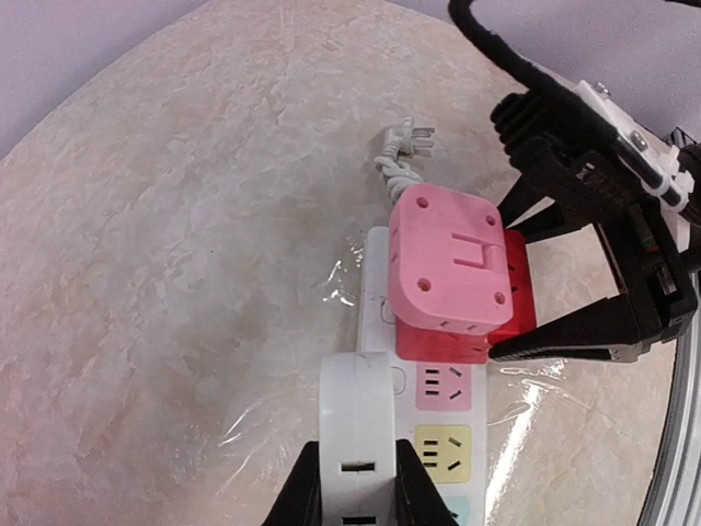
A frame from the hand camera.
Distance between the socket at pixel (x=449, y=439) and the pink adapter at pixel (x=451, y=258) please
10.9 cm
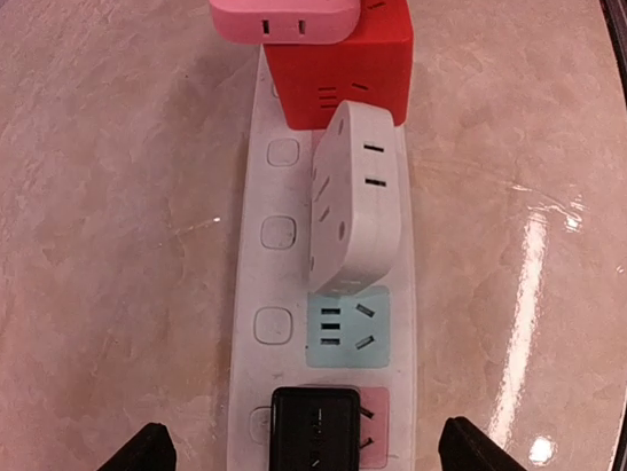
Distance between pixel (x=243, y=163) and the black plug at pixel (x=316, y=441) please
16.5 cm
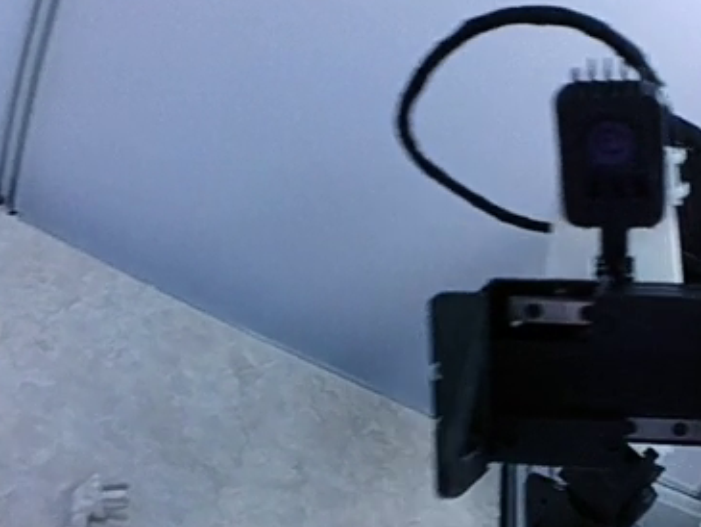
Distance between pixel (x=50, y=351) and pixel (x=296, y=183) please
32.4 cm
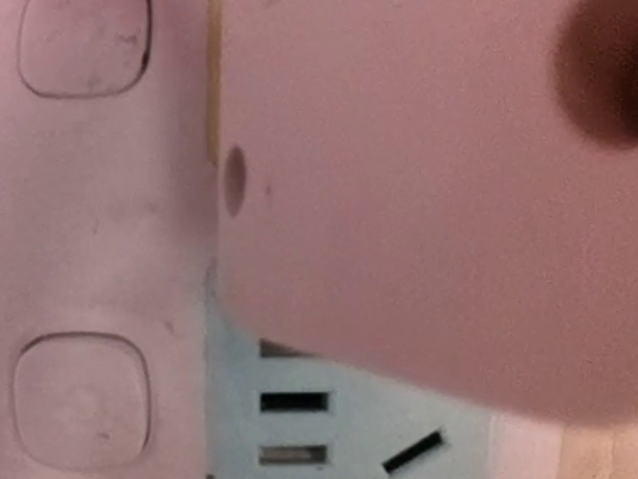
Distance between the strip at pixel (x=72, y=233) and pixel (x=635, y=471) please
11.6 cm
